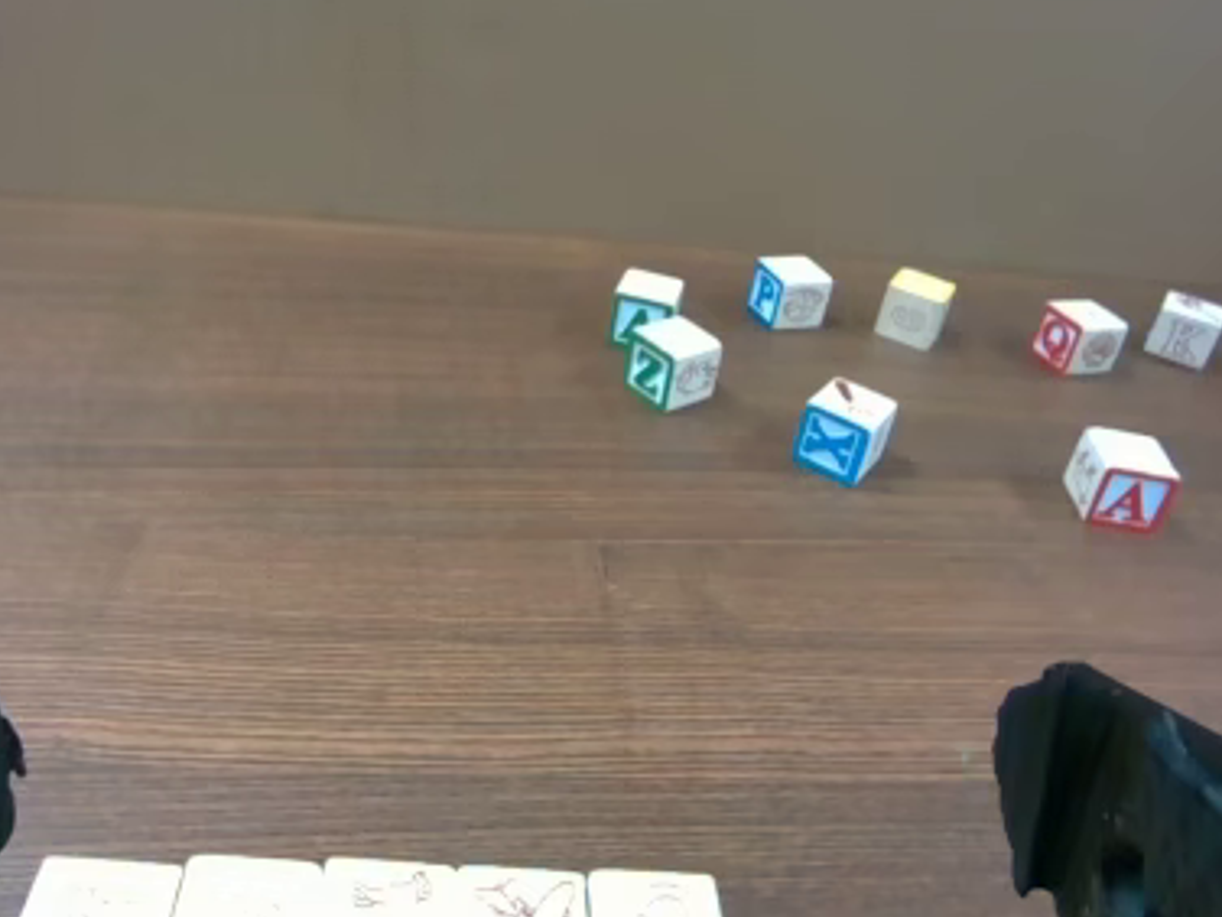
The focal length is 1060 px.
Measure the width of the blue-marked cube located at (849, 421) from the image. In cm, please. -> 3.5
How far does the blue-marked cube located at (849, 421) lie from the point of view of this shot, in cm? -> 43.0
